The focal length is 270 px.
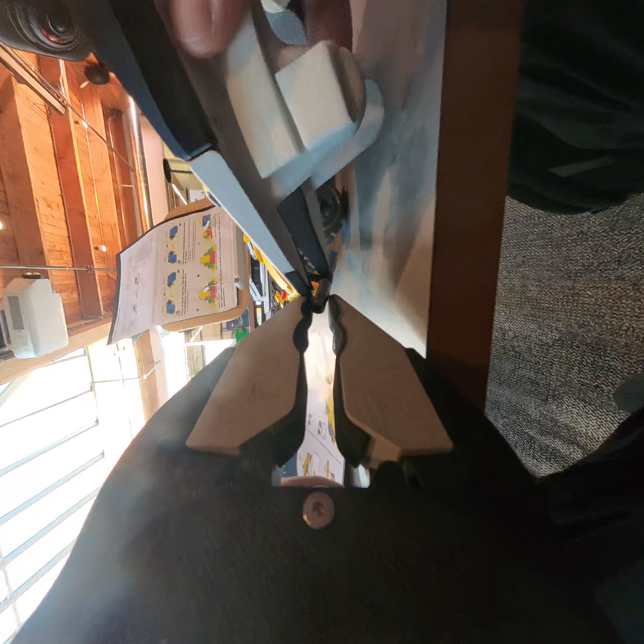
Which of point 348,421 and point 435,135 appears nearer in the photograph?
point 348,421

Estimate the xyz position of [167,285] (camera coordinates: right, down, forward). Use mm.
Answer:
(-374, -87, 655)

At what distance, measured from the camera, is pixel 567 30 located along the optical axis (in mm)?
153

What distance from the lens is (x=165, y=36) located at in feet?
0.238

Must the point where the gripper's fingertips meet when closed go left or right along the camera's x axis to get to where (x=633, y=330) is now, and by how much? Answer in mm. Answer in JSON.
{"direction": "right", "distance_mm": 623}

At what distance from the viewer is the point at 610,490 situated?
0.715 ft

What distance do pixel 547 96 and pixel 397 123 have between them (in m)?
0.181

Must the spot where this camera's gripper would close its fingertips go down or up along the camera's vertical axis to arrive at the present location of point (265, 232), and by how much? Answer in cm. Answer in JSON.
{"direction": "up", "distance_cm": 1.9}

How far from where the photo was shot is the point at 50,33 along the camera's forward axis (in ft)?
0.380

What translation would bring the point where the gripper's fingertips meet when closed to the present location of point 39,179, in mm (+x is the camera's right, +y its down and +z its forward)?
(-4032, -2010, 3699)

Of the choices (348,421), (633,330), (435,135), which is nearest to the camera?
(348,421)

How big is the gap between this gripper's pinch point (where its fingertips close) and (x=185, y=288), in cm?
58.4

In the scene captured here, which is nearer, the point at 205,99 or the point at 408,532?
the point at 408,532

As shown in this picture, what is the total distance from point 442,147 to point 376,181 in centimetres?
4.6

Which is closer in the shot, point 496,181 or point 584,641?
point 584,641

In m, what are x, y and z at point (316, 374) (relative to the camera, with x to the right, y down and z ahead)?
(-0.006, 0.053, 0.271)

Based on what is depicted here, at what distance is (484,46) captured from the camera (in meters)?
0.090

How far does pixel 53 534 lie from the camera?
4839 mm

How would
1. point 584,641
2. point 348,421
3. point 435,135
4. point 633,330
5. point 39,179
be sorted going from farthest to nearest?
point 39,179
point 633,330
point 435,135
point 348,421
point 584,641

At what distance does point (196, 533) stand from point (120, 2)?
0.119 meters

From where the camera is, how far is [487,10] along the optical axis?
0.288 feet

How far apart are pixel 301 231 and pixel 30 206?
17.004 ft

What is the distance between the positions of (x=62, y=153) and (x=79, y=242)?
136.9cm

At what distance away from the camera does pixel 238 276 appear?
582 millimetres

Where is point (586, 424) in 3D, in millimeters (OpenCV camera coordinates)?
(610, 238, 624)

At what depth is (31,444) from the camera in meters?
4.755

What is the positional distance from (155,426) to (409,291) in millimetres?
100
